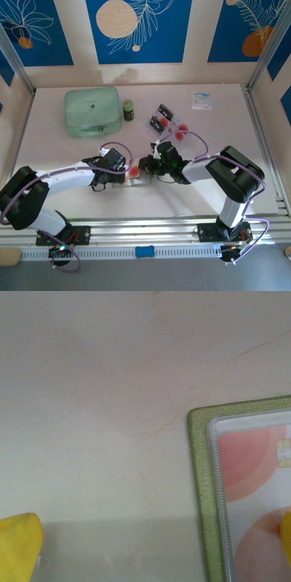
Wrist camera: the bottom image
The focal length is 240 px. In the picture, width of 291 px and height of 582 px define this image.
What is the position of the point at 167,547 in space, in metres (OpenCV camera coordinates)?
(0.009, 0.048, 0.103)

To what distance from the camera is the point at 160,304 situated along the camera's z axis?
0.336 feet

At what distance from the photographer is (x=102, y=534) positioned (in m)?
0.106

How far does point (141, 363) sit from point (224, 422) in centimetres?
4.4

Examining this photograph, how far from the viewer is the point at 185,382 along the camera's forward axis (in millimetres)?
102

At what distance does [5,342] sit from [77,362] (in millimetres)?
35

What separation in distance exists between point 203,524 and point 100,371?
8.0 centimetres

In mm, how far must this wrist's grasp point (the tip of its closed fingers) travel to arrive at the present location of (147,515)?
12

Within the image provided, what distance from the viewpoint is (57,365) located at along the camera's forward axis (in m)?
0.107

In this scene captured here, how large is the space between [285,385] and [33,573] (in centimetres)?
13.9

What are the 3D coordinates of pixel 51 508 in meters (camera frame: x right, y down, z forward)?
(-0.042, 0.032, 0.109)

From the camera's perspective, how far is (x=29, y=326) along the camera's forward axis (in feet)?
0.356

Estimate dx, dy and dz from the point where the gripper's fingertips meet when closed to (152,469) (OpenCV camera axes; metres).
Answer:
(-0.003, -0.020, 0.010)

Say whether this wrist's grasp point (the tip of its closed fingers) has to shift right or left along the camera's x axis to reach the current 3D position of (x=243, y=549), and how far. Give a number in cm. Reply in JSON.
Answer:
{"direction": "right", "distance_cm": 3.6}

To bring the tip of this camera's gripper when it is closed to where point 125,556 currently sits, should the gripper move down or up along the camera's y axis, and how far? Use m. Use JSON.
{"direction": "down", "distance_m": 0.018}

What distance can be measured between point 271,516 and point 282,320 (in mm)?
83

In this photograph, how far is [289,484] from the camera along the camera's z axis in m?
0.096

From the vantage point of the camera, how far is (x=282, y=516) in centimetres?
9.5

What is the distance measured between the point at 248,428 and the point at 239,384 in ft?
0.062

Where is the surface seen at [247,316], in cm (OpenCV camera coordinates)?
(4.3, -5.1, 9.9)

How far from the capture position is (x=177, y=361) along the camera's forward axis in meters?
0.102

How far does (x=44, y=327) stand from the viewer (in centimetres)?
10.8
